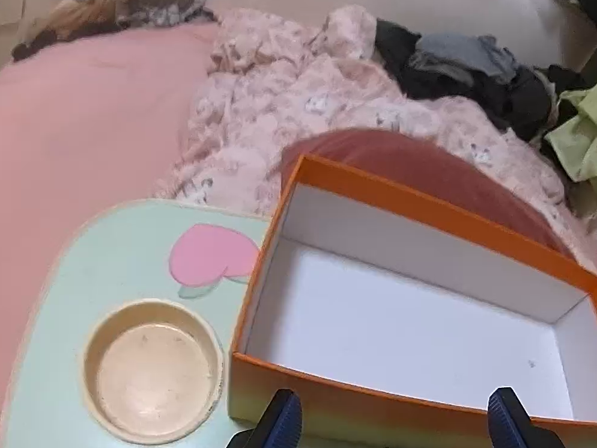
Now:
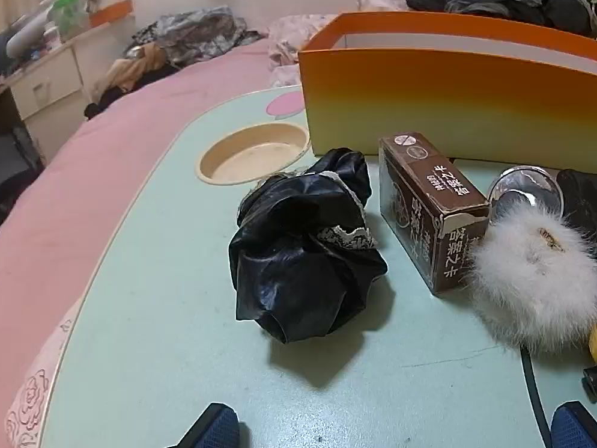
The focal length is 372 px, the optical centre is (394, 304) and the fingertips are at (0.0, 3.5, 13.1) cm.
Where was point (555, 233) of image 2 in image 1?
out of view
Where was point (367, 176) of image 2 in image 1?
out of view
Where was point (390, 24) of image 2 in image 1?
[355, 187]
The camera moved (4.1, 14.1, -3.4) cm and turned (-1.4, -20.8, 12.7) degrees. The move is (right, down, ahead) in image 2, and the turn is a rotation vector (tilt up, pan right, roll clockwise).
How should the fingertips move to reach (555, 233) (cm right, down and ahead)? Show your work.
Same point in image 1: out of view, so can't triangulate
Depth ≈ 12.5 cm
Right of the camera ≈ 5.9 cm
Down from the camera ≈ -2.6 cm
From the fingertips = (right, down, depth) - fingertips = (5.9, -2.6, 12.5) - (0.0, 3.5, 13.1) = (5.9, -6.1, -0.6) cm
Would the fingertips close on that exact spot? no
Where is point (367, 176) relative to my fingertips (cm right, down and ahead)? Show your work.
Same point in image 1: out of view, so can't triangulate
Depth ≈ 14.2 cm
Right of the camera ≈ -1.1 cm
Down from the camera ≈ -5.1 cm
From the fingertips = (right, down, depth) - fingertips = (-1.1, -5.1, 14.2) - (0.0, 3.5, 13.1) = (-1.1, -8.6, 1.1) cm
Would the fingertips close on that exact spot? no
